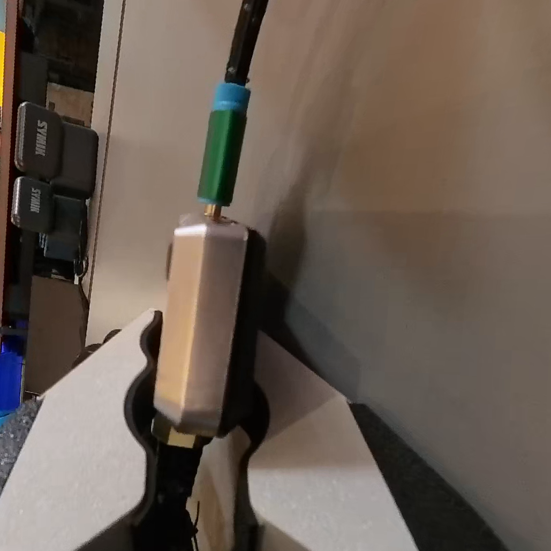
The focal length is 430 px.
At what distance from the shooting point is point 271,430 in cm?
8.4

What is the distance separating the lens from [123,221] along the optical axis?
355 mm

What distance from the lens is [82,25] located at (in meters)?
3.520

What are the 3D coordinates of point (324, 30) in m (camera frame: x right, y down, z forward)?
(0.010, -0.067, 0.146)

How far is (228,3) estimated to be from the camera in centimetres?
21.5

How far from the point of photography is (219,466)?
155mm

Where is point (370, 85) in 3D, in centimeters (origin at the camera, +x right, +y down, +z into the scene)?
(2.0, -4.4, 12.4)

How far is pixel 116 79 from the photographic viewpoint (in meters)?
0.453

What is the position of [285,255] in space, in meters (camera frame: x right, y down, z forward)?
(0.000, -0.004, 0.142)

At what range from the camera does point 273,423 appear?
0.086 meters

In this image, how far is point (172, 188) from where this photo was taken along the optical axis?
251 mm

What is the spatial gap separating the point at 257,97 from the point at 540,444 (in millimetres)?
146

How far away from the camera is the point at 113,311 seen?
35.6 centimetres
